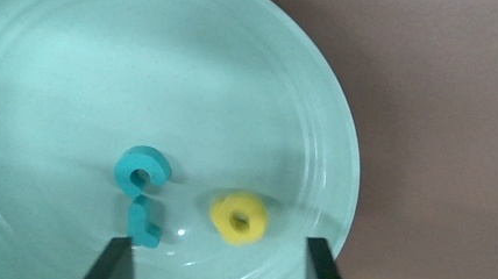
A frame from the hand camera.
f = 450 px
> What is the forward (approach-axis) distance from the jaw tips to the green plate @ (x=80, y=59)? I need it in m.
0.045
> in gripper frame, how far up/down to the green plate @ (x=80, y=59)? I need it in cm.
up: 7.1
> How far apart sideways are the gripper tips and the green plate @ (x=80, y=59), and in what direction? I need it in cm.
left: 6.5
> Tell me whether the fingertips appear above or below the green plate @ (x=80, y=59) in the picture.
below
